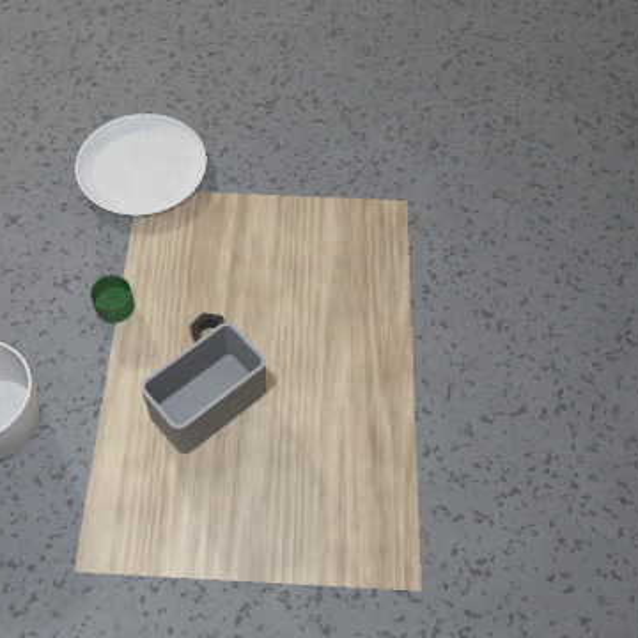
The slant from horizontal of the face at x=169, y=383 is 89°.
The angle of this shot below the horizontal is 60°.
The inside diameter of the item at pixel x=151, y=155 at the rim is 15.8 centimetres.
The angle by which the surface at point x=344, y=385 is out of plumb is 90°.
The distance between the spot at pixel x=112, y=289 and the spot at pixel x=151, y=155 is 20.8 centimetres.
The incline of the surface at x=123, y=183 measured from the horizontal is 0°.
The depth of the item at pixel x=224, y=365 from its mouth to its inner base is 6.5 centimetres.
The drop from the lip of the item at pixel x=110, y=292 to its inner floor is 2.4 centimetres.
